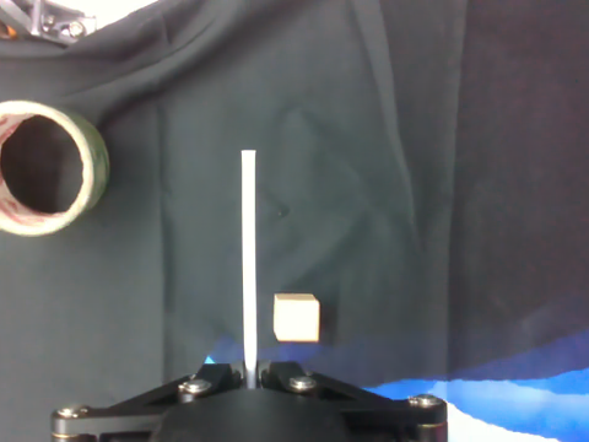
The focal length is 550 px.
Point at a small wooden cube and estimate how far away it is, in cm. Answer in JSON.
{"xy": [296, 306], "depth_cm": 42.1}
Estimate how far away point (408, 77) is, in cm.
45.0
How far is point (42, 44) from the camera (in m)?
0.409
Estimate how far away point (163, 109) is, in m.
0.438
